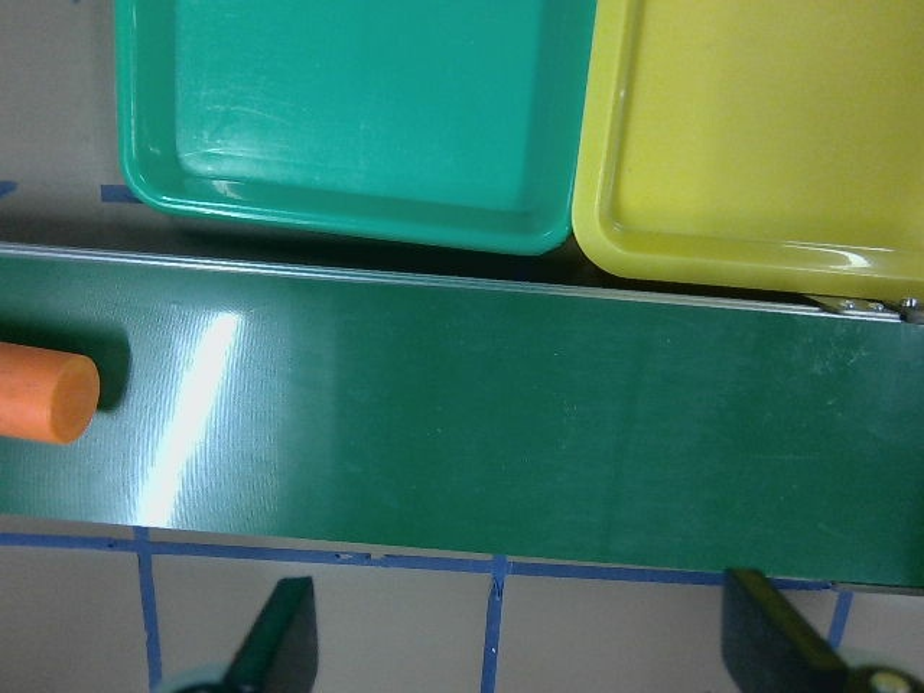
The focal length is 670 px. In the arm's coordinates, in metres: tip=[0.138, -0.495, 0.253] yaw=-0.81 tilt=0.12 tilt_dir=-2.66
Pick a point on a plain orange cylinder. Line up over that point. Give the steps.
Plain orange cylinder: at (49, 389)
Where the gripper would land: (500, 378)
Gap right in the picture ≈ -0.210 m
Gap up in the picture ≈ 0.009 m
Picture right, in the arm's axes = (cos(yaw), sin(yaw)) = (cos(-0.81), sin(-0.81)) = (0.689, -0.724)
Picture up, in the arm's axes = (-sin(yaw), cos(yaw)) = (0.724, 0.689)
Move = gap right · picture right + gap up · picture up = -0.210 · (0.689, -0.724) + 0.009 · (0.724, 0.689) = (-0.138, 0.158) m
Goal = tip + move = (0.138, -0.495) + (-0.138, 0.158) = (0.000, -0.337) m
Length of the move = √((-0.138)² + 0.158²) = 0.210 m
Lined up before the move (within 0.02 m)? 0.210 ≥ 0.02, so no
